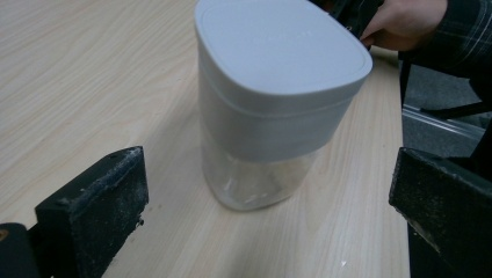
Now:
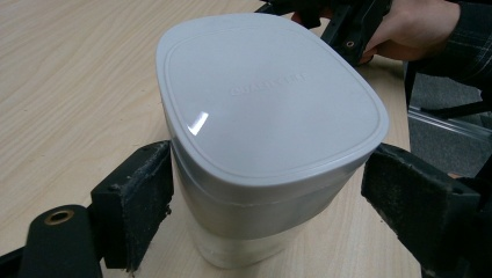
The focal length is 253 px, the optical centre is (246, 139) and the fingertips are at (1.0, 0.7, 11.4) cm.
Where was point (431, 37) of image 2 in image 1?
[421, 27]
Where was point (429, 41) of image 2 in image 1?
[420, 30]
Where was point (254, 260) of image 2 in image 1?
[262, 203]
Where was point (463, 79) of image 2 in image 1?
[450, 66]
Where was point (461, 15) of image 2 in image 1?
[448, 7]
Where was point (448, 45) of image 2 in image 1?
[436, 35]
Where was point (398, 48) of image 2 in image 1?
[393, 38]
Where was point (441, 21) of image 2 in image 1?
[430, 12]
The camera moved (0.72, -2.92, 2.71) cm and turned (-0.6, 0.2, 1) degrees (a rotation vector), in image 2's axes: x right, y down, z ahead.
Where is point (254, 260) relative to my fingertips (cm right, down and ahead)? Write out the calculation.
Same point in image 1: (262, 203)
Lens distortion: small
With the camera's turn undone = (262, 203) rotated by (0.6, -0.2, -1) degrees = (262, 200)
Shift in y = 200 - 260 = -60 px
Pixels from centre = 200 - 139 = 61 px
Depth = (focal length * move down - pixels from centre * move ahead) / shift = (253 * (-2.92) - 61 * 2.71) / (-60) = (-738.76 - 165.31) / (-60) = -904.07 / (-60) = 15.1 cm
Right of the camera = (x - centre x) * depth / focal length = (254 - 246) * 15.1 / 253 = 0.5 cm
Down from the camera = (y - centre y) * depth / focal length = (260 - 139) * 15.1 / 253 = 7.2 cm
From the fingertips = (right, down, depth) - fingertips = (0.5, 7.2, 15.1) - (1.0, 0.7, 11.4) = (-0.5, 6.5, 3.7) cm
Between the fingers? no
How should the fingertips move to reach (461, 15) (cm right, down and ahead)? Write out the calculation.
Same point in image 1: (448, 7)
Lens distortion: small
With the camera's turn undone = (448, 7) rotated by (0.6, -0.2, -1) degrees = (445, 0)
Shift in x = 445 - 461 = -16 px
Pixels from centre = 445 - 246 = 199 px
Depth = (focal length * move right - pixels from centre * move ahead) / shift = (253 * 0.72 - 199 * 2.71) / (-16) = (182.16 - 539.29) / (-16) = -357.13 / (-16) = 22.3 cm
Right of the camera ≈ 19.1 cm
Down from the camera ≈ -11.0 cm
From the fingertips = (right, down, depth) - fingertips = (19.1, -11.0, 22.3) - (1.0, 0.7, 11.4) = (18.1, -11.7, 10.9) cm
Between the fingers? no
